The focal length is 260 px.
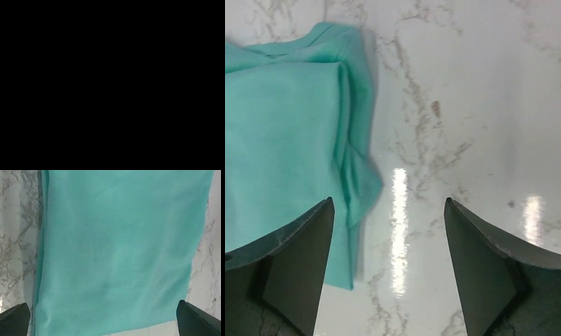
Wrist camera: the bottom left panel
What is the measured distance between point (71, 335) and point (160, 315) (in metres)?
0.115

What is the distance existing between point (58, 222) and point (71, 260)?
3.1 centimetres

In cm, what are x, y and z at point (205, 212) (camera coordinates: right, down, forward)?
(11.1, -4.7, 31.2)

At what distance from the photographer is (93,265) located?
220 millimetres

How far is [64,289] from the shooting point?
0.207m

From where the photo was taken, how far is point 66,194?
0.195 meters

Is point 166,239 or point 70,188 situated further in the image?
point 166,239

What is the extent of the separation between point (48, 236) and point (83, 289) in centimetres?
5.7

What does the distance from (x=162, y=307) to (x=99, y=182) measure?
0.504 feet

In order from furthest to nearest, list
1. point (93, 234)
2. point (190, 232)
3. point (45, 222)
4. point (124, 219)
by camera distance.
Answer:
1. point (190, 232)
2. point (124, 219)
3. point (93, 234)
4. point (45, 222)

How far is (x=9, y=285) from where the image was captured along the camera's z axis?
7.84 inches

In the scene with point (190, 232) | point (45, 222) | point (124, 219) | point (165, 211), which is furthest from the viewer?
point (190, 232)

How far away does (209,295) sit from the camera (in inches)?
16.00

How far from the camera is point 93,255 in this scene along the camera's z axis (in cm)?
21.8

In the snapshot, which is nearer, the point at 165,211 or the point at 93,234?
the point at 93,234

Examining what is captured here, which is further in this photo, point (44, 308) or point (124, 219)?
point (124, 219)

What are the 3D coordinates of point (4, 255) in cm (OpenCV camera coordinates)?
(-8.0, 0.2, 19.6)

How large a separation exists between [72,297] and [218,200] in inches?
11.53

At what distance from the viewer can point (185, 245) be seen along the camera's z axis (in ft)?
0.987

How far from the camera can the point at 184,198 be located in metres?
0.289

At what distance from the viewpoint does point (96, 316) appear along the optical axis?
0.233 m

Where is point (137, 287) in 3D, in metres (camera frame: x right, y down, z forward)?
(0.026, 0.034, 0.255)

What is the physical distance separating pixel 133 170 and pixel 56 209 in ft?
0.281
